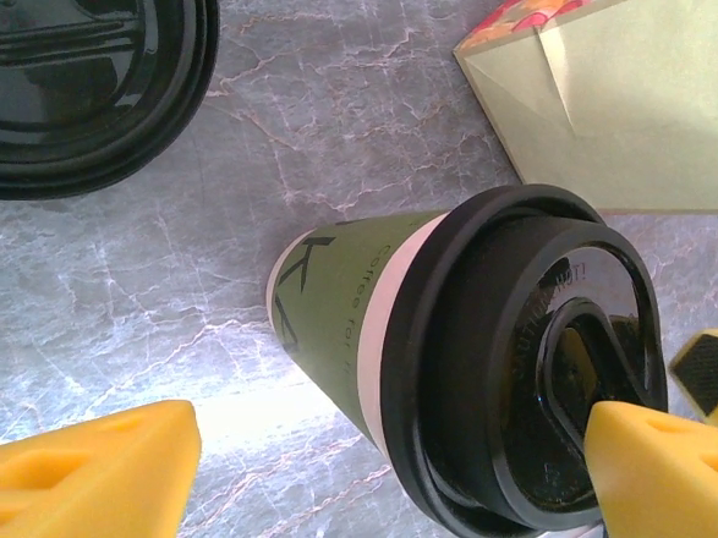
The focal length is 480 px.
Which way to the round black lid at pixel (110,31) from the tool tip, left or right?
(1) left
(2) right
1
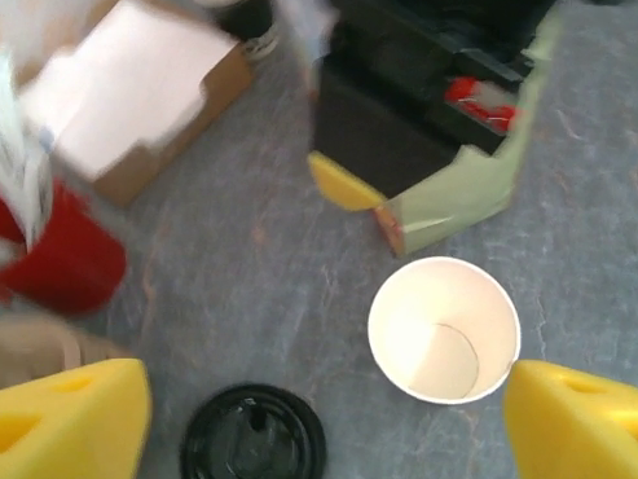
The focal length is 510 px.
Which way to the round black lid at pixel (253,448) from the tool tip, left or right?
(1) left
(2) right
1
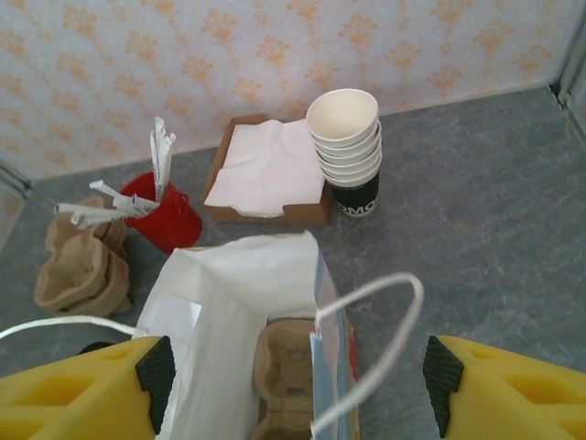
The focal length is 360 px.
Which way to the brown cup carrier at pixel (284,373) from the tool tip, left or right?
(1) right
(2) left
2
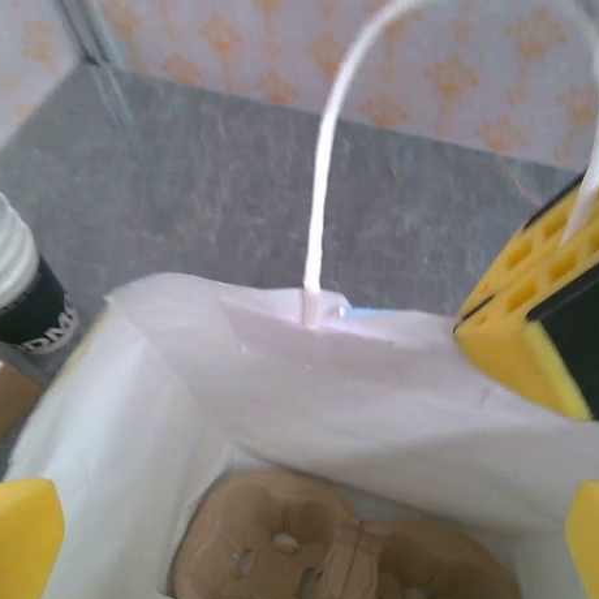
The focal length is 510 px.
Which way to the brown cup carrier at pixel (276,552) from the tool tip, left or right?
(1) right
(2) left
2
